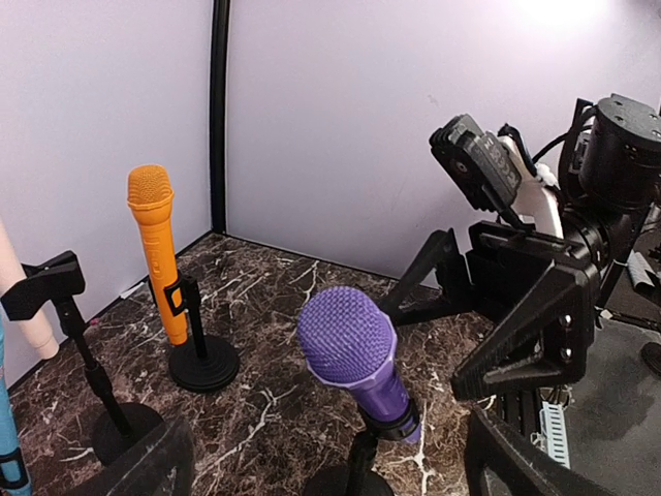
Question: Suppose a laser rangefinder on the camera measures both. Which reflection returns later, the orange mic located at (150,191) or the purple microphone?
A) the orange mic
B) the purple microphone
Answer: A

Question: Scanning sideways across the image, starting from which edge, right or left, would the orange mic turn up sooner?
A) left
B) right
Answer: A

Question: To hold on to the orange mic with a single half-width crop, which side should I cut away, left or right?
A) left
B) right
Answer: B

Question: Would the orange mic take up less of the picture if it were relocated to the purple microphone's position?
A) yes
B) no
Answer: B

